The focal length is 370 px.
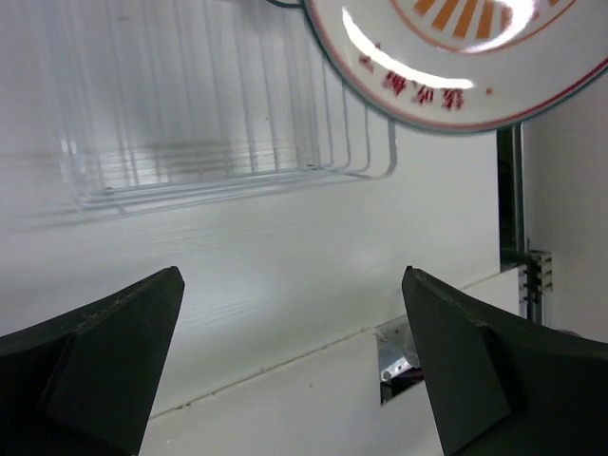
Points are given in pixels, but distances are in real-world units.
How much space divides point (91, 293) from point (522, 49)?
38.9 cm

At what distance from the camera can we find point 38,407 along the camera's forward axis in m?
0.068

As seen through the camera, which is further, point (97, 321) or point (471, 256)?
point (471, 256)

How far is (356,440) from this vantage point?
0.547m

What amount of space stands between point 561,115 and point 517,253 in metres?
0.316

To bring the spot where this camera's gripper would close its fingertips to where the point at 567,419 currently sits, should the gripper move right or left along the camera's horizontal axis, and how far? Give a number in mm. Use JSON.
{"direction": "right", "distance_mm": 48}

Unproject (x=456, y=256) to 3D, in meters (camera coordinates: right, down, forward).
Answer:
(0.263, 0.049, 0.656)

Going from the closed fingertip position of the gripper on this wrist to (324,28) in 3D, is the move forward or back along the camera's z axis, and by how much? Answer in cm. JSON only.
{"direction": "forward", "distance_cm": 4.0}

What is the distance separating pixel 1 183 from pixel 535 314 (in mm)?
958

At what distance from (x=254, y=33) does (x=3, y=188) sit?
29.5 cm

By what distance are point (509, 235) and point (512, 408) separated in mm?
940

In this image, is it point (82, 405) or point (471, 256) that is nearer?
point (82, 405)

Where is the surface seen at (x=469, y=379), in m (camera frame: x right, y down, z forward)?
(0.039, 0.036, 0.089)

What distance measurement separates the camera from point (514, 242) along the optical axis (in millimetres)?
890

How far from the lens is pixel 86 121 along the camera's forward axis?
1.118 feet

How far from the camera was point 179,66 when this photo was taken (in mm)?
383

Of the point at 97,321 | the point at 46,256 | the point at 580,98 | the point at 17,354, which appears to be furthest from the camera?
the point at 580,98

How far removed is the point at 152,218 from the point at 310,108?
235 mm

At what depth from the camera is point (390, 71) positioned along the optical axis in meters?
0.198

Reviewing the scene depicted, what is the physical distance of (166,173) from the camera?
382 mm

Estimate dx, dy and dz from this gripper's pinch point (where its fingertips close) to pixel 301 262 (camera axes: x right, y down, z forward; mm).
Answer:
(-1, 25, 330)

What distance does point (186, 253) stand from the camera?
399 mm

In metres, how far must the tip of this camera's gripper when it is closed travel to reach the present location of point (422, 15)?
0.152

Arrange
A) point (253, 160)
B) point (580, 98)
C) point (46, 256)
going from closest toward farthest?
point (46, 256) < point (253, 160) < point (580, 98)

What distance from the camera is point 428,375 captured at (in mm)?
117

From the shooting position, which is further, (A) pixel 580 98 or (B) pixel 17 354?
(A) pixel 580 98

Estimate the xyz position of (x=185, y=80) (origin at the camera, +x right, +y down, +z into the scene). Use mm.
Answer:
(-127, -155, 387)
